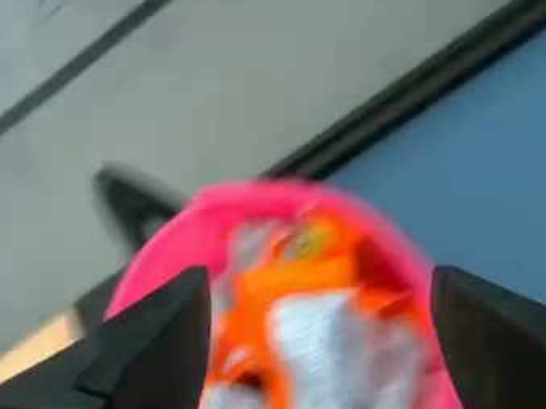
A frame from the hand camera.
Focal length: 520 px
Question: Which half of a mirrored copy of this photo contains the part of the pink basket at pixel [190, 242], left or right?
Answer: Right

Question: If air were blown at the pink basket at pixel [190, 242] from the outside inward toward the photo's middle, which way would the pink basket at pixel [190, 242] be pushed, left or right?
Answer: Right

